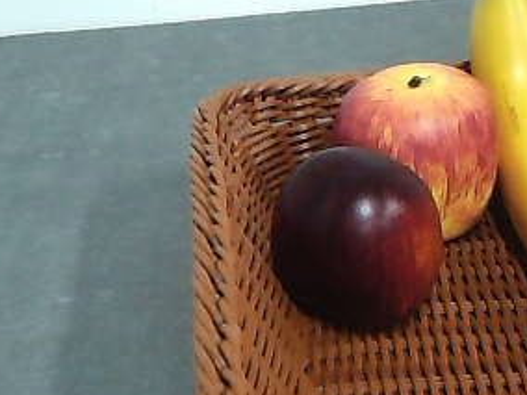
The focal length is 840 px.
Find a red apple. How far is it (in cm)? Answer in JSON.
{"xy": [427, 114], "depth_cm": 32.8}
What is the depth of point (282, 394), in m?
0.262
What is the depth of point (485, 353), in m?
0.304
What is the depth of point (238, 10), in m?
0.692
